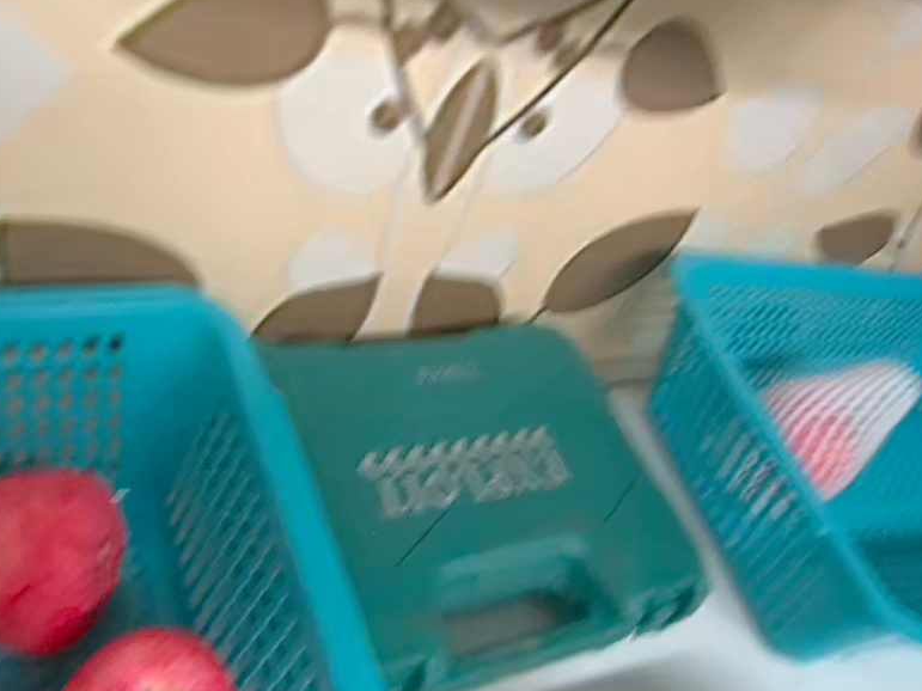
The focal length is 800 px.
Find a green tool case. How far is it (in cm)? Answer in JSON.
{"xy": [518, 550], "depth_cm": 40.0}
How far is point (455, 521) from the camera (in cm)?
39.8
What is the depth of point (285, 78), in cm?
34.5
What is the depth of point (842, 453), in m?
0.518
